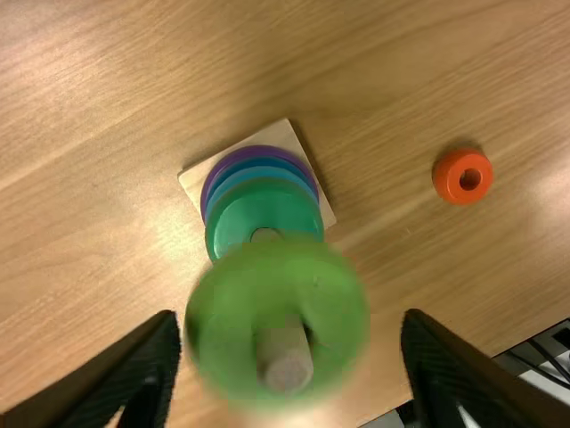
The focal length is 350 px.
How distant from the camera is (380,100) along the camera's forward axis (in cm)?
25.4

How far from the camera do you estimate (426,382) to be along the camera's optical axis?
68mm

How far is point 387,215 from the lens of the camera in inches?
11.02

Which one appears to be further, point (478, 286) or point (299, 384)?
point (478, 286)

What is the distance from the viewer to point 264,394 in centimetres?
8.3

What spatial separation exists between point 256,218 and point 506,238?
0.25m

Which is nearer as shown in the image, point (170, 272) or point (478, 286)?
point (170, 272)

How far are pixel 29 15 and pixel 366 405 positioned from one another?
40.3 centimetres

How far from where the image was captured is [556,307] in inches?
13.02

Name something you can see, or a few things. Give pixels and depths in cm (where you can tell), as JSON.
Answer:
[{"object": "peg", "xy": [287, 370], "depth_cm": 7.7}, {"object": "light green ring", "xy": [221, 321]}, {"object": "dark green ring", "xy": [233, 214]}]

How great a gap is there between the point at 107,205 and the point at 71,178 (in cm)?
2.9

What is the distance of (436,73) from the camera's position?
0.25m

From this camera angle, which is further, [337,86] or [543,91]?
[543,91]

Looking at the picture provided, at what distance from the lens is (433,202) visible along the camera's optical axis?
0.926 feet

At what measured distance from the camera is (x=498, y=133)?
27.3 cm

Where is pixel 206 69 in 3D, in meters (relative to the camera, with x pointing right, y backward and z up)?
(-0.055, -0.233, 0.095)

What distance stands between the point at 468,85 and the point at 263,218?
0.20 m

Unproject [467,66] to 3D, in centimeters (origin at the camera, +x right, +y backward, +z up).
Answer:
(13.2, -25.5, 10.8)
